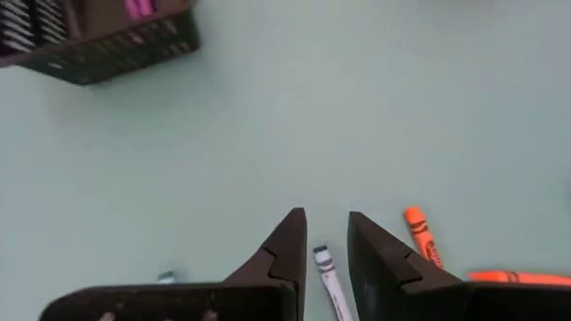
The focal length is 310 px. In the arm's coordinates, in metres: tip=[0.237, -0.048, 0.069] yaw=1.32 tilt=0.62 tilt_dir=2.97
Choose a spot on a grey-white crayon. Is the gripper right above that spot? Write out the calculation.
Grey-white crayon: pixel (333, 287)
Where the gripper would land: (324, 235)
Offset right in the picture: about 0.004 m
Offset up in the picture: about -0.028 m
Picture right, in the arm's axes = (cos(yaw), sin(yaw)) = (cos(1.32), sin(1.32)) = (0.248, 0.969)
Picture up, in the arm's axes = (-sin(yaw), cos(yaw)) = (-0.969, 0.248)
Move = offset right * picture right + offset up * picture up = 0.004 * (0.248, 0.969) + (-0.028) * (-0.969, 0.248) = (0.028, -0.003) m
Goal = tip + move = (0.237, -0.048) + (0.028, -0.003) = (0.265, -0.051) m
Length of the move = sqrt(0.028^2 + (-0.003)^2) = 0.028 m
Lined up (within 0.02 m)? 0.028 >= 0.02, so no
